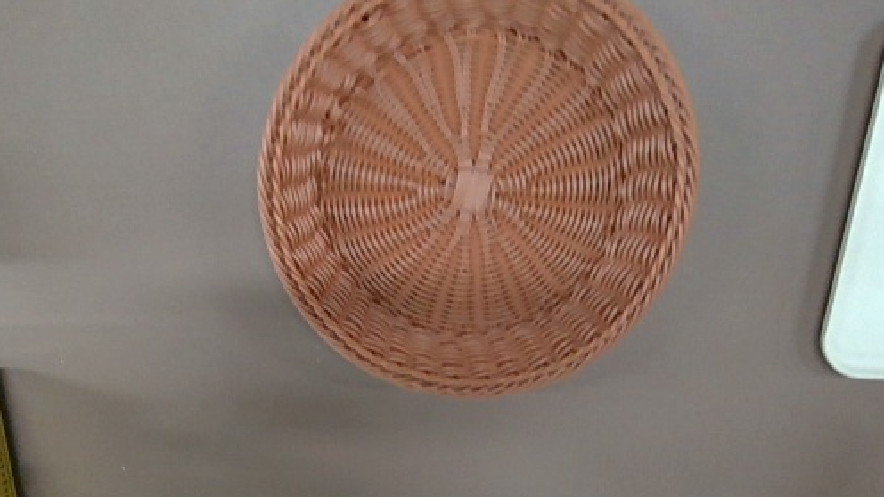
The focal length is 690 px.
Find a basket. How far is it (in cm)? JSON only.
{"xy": [478, 164], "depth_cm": 50.0}
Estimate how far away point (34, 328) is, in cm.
56.3
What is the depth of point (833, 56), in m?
0.476
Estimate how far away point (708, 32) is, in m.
0.476
